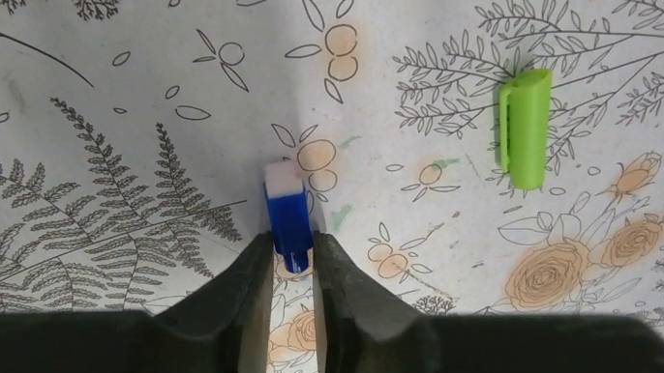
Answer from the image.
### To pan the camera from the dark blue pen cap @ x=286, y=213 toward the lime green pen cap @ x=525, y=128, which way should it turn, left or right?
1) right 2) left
1

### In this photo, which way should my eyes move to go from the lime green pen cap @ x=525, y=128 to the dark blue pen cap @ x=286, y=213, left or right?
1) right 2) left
2

